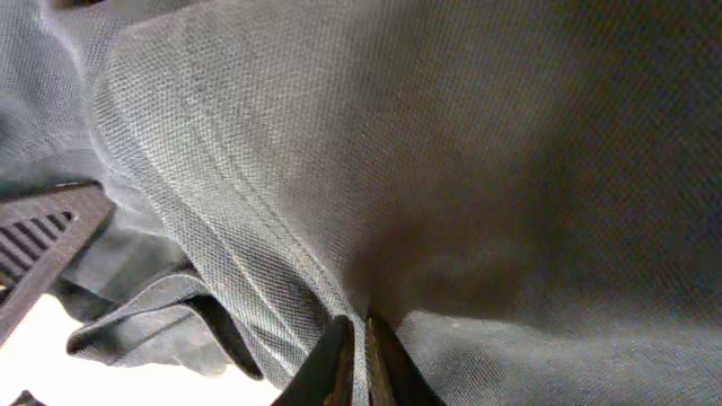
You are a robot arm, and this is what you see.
Does pixel x=328, y=314 appear closer to the camera than pixel x=406, y=371 in this picture? Return a boolean.
False
What's the range from the camera to pixel x=385, y=372? [cm]
~6.4 centimetres.
Distance between pixel x=385, y=372 and pixel x=328, y=314 please
[cm]
~5.1 centimetres.
